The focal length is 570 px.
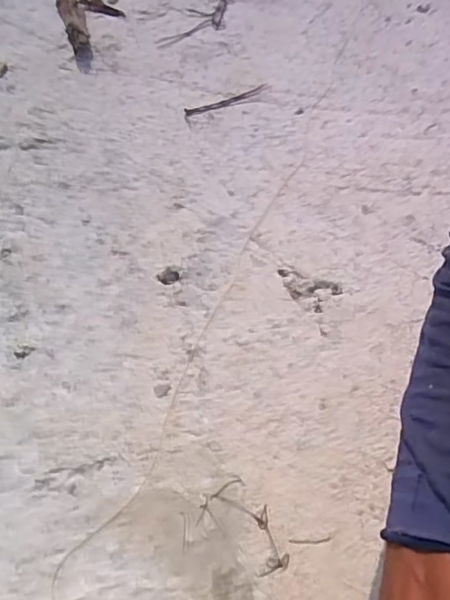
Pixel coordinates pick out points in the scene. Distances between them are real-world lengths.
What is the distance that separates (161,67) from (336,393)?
18.96 inches

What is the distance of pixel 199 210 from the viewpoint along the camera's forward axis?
0.612 meters

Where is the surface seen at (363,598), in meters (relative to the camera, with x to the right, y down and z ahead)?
(0.103, 0.218, 0.437)

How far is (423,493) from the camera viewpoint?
28.3 cm

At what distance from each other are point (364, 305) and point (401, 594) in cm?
30.0

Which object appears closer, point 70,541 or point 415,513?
point 415,513

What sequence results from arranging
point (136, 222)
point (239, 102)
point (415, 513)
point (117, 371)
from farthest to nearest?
point (239, 102) > point (136, 222) > point (117, 371) > point (415, 513)

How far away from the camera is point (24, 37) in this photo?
79.0 centimetres

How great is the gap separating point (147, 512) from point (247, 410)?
0.113 m

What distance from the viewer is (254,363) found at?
1.724 feet

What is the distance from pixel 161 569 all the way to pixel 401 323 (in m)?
0.288

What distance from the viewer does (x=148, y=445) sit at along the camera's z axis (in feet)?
1.652

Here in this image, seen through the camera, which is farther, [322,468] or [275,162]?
[275,162]

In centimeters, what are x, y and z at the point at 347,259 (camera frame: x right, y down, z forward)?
(12.2, -4.1, 56.4)

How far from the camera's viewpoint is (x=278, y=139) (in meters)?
0.651

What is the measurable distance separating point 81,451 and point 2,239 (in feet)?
0.836

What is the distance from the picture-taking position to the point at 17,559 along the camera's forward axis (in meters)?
0.479

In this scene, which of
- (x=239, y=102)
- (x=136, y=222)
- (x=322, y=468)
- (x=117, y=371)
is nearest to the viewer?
(x=322, y=468)

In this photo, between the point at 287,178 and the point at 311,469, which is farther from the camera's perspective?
the point at 287,178

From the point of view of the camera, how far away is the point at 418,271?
55.0cm

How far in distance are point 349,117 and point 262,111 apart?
0.103m

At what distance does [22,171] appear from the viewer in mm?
668

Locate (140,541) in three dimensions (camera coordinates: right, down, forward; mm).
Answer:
(-65, 188, 472)
